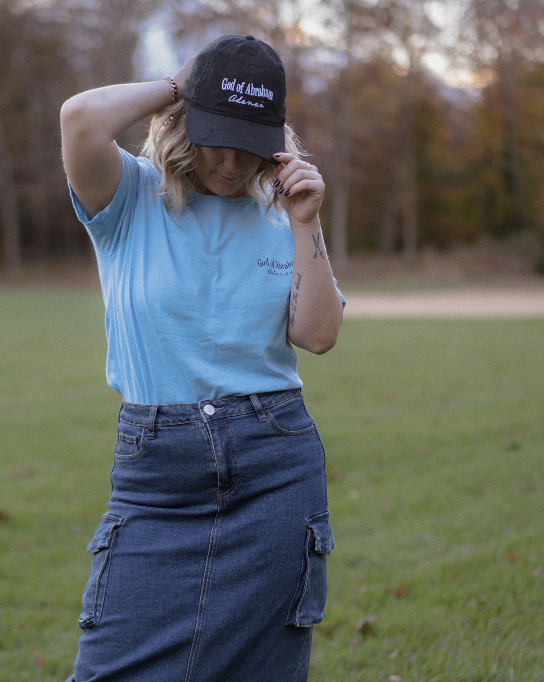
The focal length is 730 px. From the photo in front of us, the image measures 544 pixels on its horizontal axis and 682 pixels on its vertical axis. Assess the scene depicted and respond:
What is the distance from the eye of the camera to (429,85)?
128 ft

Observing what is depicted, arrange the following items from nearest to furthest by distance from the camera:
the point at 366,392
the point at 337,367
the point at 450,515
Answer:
the point at 450,515, the point at 366,392, the point at 337,367

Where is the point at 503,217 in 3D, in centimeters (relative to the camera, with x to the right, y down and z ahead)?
(1214, -648, 3841)

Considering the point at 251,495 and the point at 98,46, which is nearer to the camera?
the point at 251,495

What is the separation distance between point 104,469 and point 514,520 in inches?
121

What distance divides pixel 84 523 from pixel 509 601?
2618mm

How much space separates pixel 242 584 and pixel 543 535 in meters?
2.94

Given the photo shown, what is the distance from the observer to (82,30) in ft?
119

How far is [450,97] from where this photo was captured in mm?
39312

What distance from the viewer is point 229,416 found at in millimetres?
1891

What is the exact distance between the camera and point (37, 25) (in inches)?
1474

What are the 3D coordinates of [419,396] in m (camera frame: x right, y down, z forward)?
(1.71, 0.65, 8.47)

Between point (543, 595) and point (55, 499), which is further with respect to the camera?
point (55, 499)

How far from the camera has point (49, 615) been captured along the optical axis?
3.50m

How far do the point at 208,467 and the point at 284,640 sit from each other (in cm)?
52

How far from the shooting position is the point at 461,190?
132ft

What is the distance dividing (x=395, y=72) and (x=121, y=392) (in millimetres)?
38514

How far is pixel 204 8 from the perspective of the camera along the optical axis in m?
31.9

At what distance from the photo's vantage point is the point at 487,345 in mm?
12758

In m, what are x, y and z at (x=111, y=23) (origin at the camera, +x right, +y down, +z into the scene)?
(-7.51, -14.84, 34.31)

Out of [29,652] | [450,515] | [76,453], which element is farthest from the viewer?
[76,453]

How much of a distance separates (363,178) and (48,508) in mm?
38336

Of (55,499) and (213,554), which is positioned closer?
(213,554)
